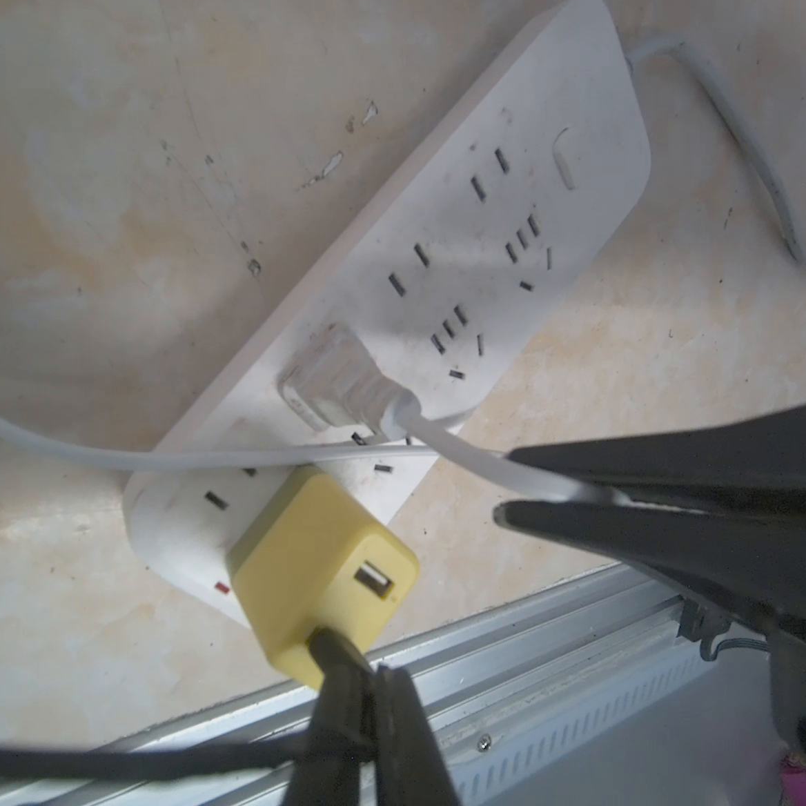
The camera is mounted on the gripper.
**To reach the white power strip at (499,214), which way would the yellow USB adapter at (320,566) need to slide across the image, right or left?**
right

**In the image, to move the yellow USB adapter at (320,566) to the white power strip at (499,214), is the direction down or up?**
up

